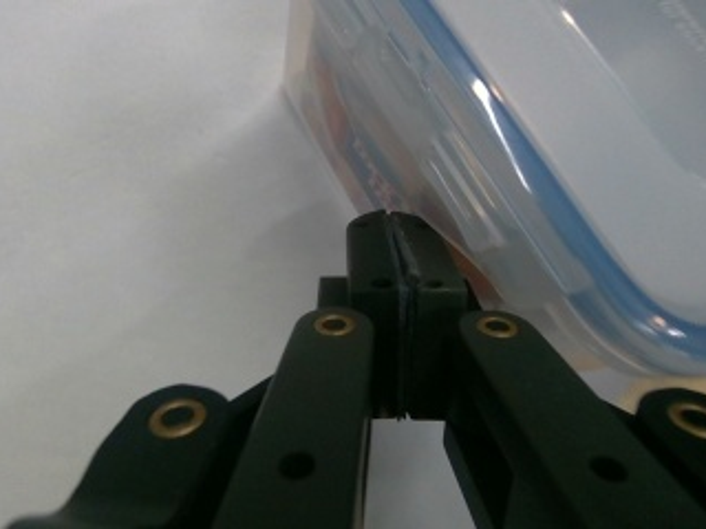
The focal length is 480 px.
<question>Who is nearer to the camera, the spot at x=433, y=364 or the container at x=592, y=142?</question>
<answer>Between the spot at x=433, y=364 and the container at x=592, y=142, the one that comes first in depth is the spot at x=433, y=364.</answer>
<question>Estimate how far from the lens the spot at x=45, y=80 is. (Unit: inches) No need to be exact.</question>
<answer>From where the picture was taken, the spot at x=45, y=80 is about 5 in away.</answer>
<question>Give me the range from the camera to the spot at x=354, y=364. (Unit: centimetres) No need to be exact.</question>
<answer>The depth of the spot at x=354, y=364 is 7 cm.</answer>
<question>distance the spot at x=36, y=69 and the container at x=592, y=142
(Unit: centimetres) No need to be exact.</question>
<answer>The Euclidean distance from the spot at x=36, y=69 to the container at x=592, y=142 measures 18 cm.</answer>
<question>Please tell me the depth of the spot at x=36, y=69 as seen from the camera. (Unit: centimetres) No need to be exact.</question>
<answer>The spot at x=36, y=69 appears at a camera distance of 13 cm.</answer>
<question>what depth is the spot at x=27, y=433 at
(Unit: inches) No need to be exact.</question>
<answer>The distance between the lens and the spot at x=27, y=433 is 4 in.</answer>
